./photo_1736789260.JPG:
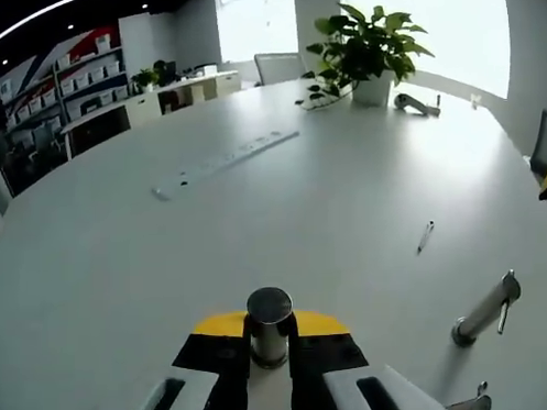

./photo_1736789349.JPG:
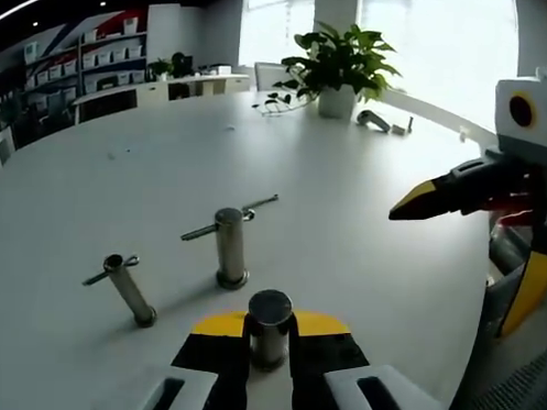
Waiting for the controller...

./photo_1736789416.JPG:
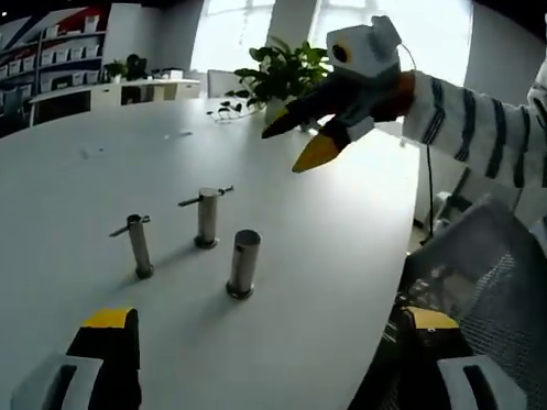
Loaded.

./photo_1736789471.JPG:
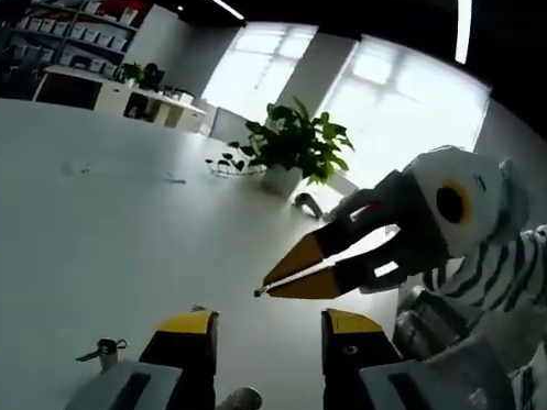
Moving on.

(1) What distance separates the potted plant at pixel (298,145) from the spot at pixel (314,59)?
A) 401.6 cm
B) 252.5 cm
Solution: B)
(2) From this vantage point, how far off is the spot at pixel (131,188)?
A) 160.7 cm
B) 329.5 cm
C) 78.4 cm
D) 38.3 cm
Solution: D)
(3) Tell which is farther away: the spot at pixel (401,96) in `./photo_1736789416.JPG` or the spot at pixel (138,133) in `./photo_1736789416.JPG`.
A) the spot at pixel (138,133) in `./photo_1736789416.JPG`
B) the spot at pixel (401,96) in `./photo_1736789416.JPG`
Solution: A)
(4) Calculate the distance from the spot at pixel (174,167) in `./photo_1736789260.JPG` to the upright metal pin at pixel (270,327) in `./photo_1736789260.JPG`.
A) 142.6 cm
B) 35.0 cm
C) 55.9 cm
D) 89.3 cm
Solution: B)
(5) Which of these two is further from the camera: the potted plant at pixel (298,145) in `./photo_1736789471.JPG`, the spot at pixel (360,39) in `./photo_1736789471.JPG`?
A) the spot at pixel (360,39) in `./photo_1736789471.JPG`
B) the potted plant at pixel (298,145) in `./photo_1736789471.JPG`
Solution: A)
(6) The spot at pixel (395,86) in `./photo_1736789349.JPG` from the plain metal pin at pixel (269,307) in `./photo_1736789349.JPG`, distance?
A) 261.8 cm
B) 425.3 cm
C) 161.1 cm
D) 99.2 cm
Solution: A)
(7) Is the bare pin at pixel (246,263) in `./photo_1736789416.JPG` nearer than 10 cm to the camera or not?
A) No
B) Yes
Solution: A)
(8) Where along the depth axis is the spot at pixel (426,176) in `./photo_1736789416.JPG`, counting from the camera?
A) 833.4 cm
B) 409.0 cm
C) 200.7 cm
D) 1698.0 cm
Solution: C)
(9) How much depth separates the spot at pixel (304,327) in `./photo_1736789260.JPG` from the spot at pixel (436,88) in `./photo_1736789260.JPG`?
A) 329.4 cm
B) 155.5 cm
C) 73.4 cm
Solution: B)
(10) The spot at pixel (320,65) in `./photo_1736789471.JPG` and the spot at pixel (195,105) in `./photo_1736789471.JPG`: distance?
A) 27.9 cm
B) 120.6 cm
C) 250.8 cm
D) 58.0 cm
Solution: C)
